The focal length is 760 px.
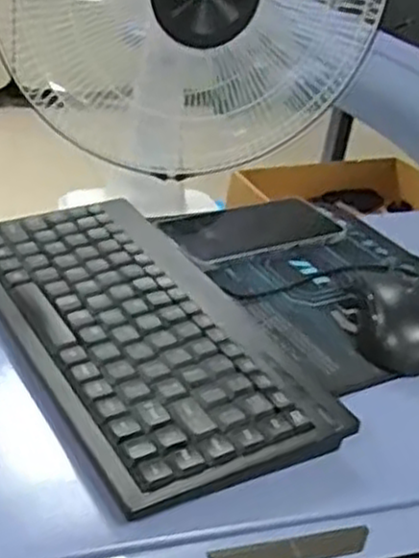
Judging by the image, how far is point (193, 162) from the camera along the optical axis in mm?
1053

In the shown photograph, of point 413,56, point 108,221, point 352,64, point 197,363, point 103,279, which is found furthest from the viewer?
point 413,56

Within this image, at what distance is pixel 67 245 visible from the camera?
1.825ft

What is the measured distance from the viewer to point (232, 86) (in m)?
1.016

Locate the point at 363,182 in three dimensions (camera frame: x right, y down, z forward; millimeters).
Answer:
(271, -169, 1384)

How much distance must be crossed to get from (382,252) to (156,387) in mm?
314

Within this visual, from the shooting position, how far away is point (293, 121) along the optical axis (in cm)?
103.3

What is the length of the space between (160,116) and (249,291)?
547 mm

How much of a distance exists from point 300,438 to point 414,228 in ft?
1.271

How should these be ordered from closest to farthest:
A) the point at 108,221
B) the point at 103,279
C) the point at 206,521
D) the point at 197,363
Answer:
the point at 206,521 → the point at 197,363 → the point at 103,279 → the point at 108,221

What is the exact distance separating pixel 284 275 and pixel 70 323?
0.199 metres

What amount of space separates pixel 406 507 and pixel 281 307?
0.190 m

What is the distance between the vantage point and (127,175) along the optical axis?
106.2 centimetres

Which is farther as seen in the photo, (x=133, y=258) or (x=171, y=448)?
(x=133, y=258)

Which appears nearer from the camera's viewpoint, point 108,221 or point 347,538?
point 347,538

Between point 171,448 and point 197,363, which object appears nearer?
point 171,448

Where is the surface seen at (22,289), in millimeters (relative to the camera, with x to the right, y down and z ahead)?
(-126, 7, 506)

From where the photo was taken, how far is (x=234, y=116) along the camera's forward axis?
101.5cm

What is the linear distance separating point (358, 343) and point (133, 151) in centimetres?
61.8

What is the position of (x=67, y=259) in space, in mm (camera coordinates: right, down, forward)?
(-101, -13, 539)

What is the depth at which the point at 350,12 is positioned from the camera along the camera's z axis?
0.976 meters

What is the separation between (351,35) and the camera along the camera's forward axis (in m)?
0.984

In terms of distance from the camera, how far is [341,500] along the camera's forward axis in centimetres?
41.3
